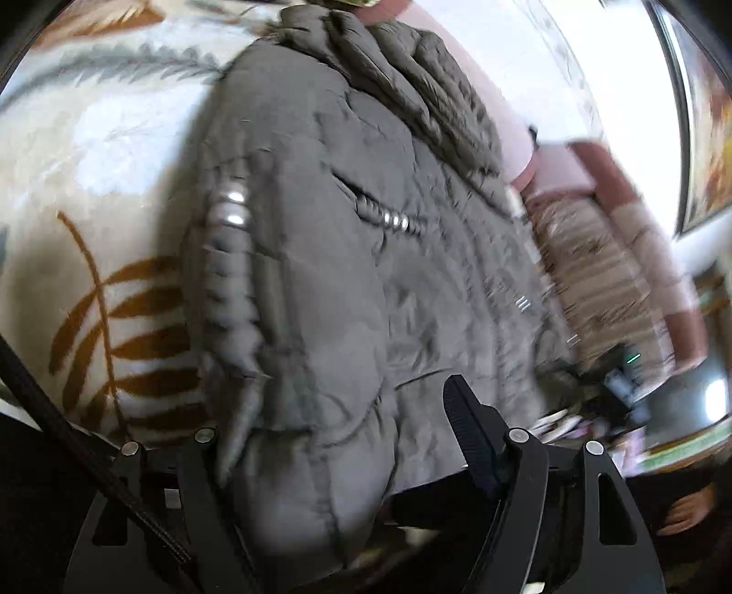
Input: Of point (x=509, y=341) and point (x=540, y=193), which sits deeper in the scene?
A: point (x=509, y=341)
B: point (x=540, y=193)
Output: B
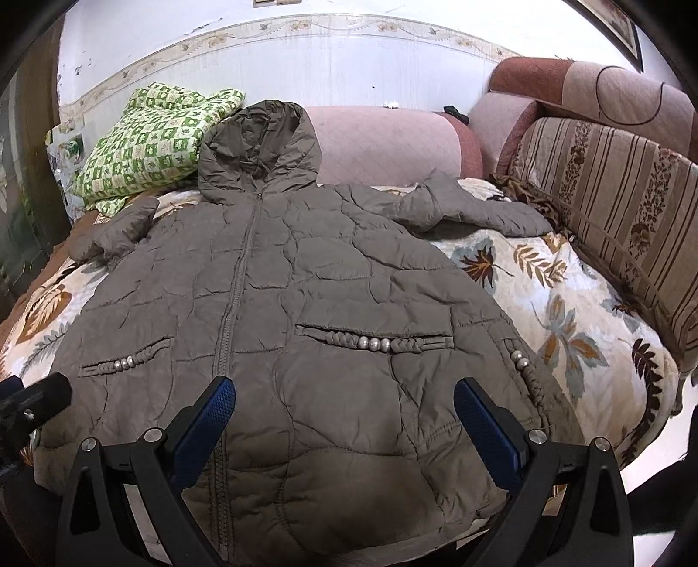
Input: Of point (x=155, y=223) and point (x=154, y=395), which sits deeper in the scene?
A: point (x=154, y=395)
B: point (x=155, y=223)
Output: B
